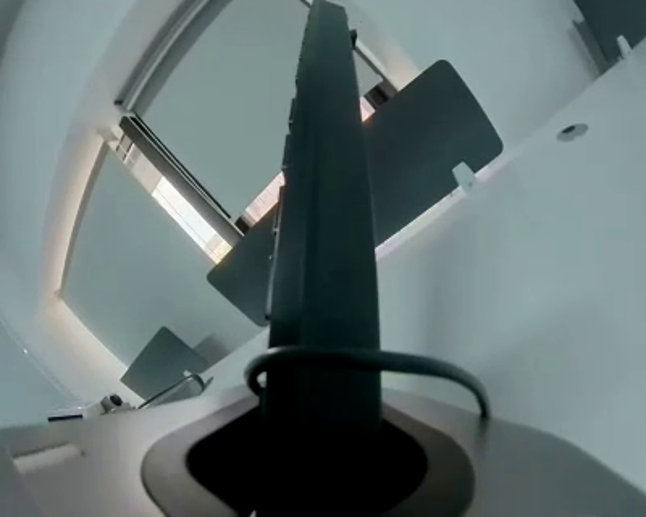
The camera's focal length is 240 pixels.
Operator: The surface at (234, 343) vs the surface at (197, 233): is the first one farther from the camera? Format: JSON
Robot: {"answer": true}
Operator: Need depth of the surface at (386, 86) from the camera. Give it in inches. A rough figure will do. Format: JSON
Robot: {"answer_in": 27}
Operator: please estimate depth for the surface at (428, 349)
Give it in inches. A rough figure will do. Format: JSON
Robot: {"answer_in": 10}
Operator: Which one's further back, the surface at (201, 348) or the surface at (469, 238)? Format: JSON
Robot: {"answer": "surface at (201, 348)"}
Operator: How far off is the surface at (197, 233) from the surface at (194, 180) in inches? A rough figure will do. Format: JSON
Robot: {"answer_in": 9}
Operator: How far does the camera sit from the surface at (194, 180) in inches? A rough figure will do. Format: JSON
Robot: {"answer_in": 36}
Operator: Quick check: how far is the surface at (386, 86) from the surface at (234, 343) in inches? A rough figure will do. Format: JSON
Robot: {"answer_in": 49}
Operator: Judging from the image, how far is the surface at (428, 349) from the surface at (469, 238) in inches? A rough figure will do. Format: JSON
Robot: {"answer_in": 8}
